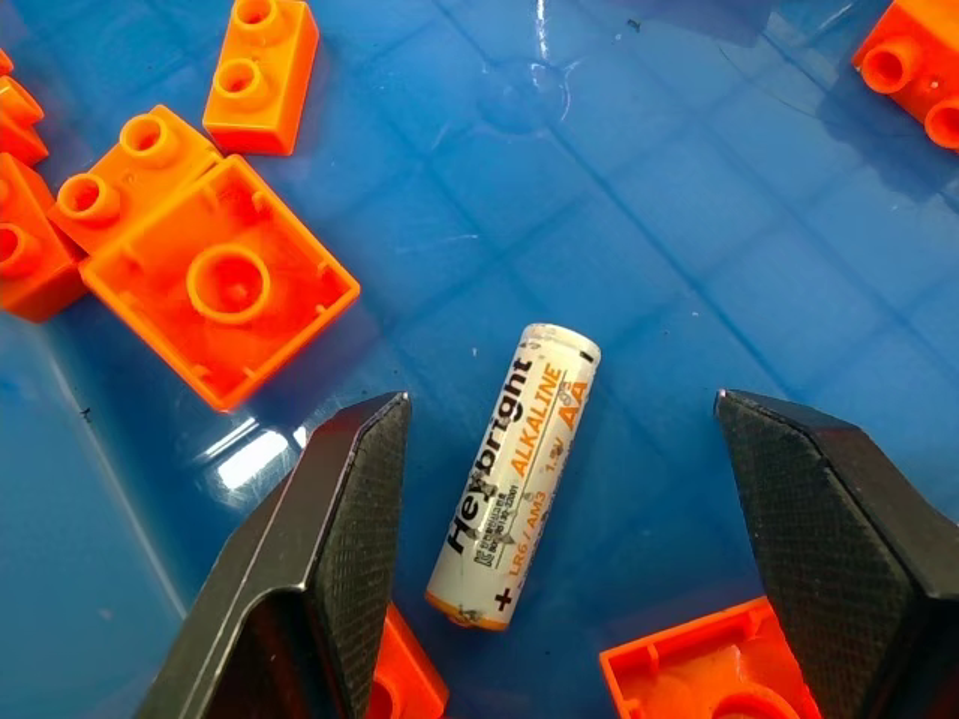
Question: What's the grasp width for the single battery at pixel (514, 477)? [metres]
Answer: 0.015

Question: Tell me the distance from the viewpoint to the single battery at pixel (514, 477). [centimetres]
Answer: 10.0

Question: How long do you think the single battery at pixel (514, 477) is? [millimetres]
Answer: 54

